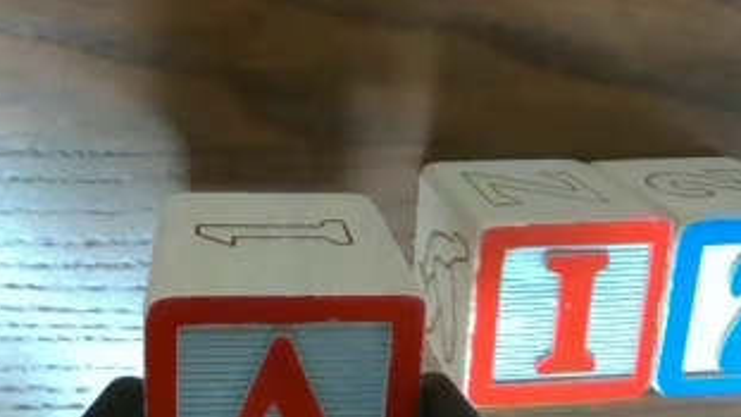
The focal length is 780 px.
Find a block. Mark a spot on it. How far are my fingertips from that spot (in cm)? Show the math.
Where the fingertips would meet: pixel (265, 415), depth: about 9.5 cm
Block: pixel (284, 306), depth: about 8.1 cm
Ahead = object depth - fingertip depth = 8.1 - 9.5 = -1.4 cm
Right of the fingertips: about 0.2 cm
Down from the fingertips: about -1.6 cm
Straight-line distance = sqrt(ahead^2 + right^2 + down^2) = sqrt((-1.4)^2 + 0.2^2 + (-1.6)^2) = 2.1 cm
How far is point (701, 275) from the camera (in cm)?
11.3
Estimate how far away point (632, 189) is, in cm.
12.3
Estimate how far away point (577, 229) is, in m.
0.109
